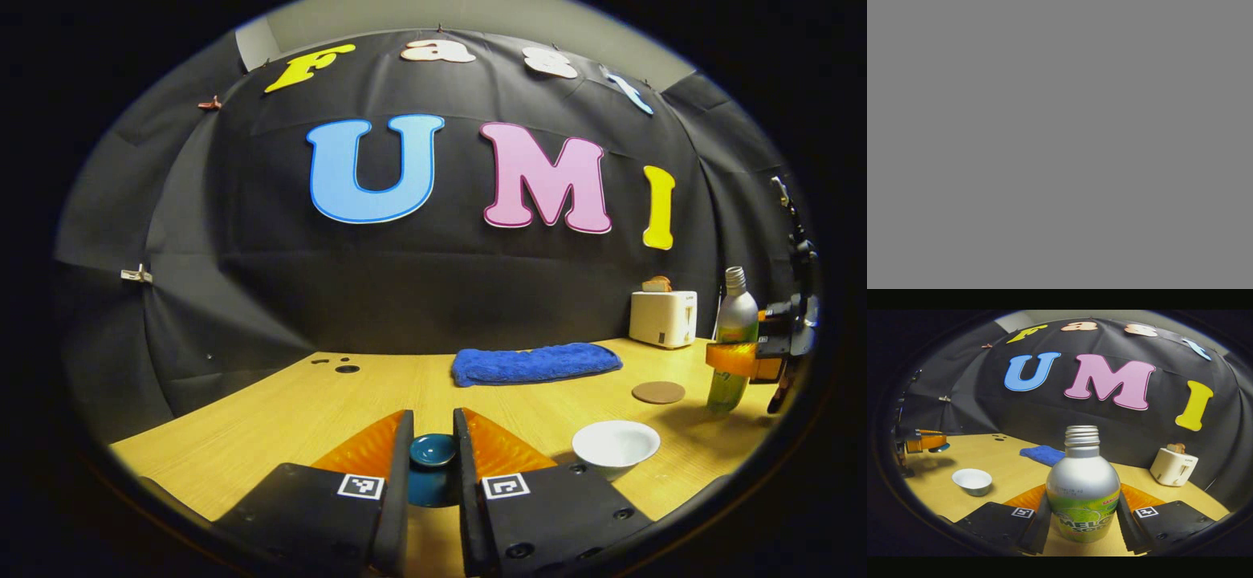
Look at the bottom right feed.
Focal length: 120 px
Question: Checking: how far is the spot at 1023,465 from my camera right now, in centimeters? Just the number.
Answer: 37.4

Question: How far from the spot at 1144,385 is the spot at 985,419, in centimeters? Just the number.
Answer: 90.5

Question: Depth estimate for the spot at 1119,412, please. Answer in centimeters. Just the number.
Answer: 44.5

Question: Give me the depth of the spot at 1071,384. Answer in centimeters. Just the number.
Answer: 48.5

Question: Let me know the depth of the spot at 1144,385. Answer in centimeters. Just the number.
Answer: 37.4

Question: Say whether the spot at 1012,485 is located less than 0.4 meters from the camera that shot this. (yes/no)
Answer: Yes

